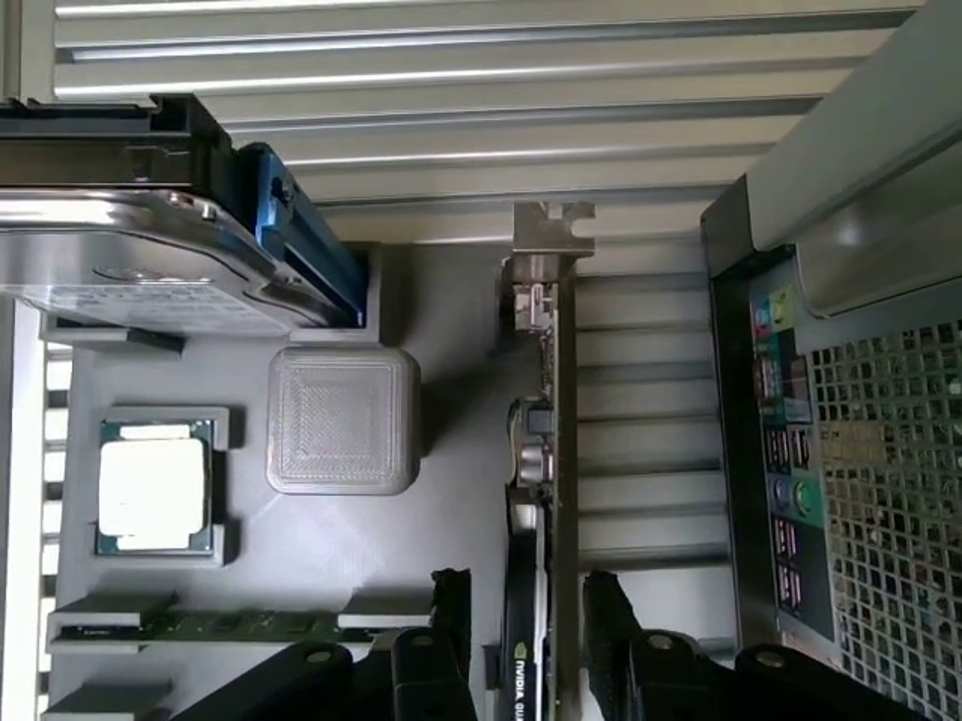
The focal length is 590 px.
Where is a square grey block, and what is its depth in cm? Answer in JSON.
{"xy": [343, 422], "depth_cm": 11.2}
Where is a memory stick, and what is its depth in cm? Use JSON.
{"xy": [197, 622], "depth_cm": 23.3}
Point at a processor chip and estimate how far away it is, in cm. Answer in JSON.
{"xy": [152, 484], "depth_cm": 23.6}
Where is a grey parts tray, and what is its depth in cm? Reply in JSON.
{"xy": [453, 346], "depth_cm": 25.7}
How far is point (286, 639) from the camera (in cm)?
22.1
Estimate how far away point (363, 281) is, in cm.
22.0
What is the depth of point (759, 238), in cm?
20.5
